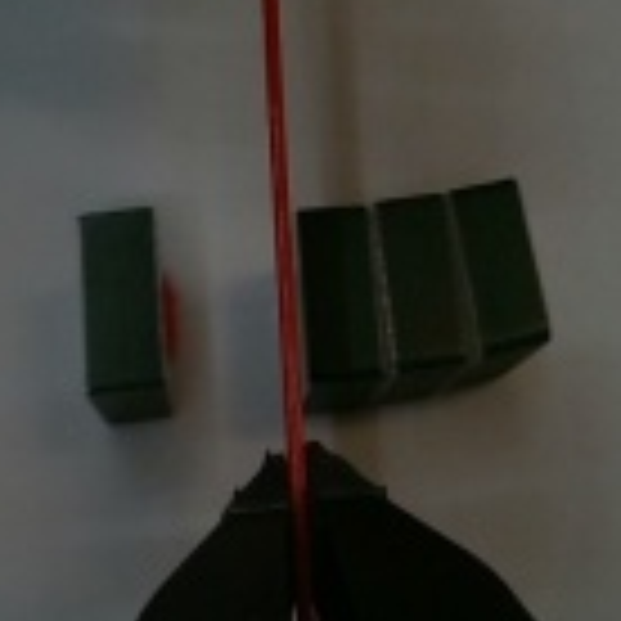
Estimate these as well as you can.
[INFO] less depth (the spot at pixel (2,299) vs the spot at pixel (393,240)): the spot at pixel (393,240)
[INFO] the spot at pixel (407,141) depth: 22.4 cm
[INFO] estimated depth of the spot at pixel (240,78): 22.4 cm
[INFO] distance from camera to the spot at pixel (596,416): 21.1 cm
